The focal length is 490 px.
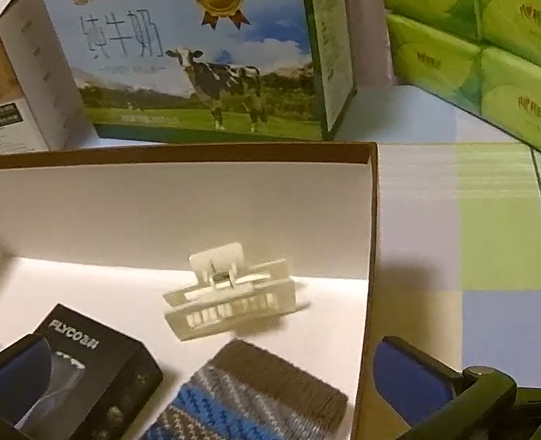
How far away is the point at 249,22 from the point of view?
1.290ft

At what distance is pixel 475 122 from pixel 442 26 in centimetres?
10.1

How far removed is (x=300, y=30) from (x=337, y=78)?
0.287 feet

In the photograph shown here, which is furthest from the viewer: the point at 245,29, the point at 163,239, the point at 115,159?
the point at 245,29

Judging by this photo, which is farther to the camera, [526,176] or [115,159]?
[526,176]

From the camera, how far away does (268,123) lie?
1.513 feet

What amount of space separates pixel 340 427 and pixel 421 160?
266 mm

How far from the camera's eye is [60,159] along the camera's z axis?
0.332 metres

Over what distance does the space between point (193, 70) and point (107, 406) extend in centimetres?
30.6

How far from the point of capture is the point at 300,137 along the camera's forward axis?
1.511ft

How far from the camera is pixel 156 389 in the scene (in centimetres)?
31.5

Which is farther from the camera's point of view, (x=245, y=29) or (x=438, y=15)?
(x=438, y=15)

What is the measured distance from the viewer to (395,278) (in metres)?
0.354

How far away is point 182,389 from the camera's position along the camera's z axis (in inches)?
11.39

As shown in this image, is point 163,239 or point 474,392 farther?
point 163,239

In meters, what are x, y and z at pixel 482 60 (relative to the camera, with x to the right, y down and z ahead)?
(0.201, -0.147, 0.427)

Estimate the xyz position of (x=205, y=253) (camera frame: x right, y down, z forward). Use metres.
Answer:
(-0.042, 0.022, 0.329)

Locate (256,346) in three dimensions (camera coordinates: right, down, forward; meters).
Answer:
(-0.008, 0.078, 0.304)

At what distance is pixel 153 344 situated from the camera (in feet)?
1.122

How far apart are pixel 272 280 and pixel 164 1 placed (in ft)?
0.849

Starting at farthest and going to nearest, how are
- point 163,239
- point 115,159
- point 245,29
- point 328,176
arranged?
1. point 245,29
2. point 163,239
3. point 115,159
4. point 328,176

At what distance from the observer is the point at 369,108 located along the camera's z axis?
52.1cm

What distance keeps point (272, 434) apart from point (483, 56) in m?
0.371
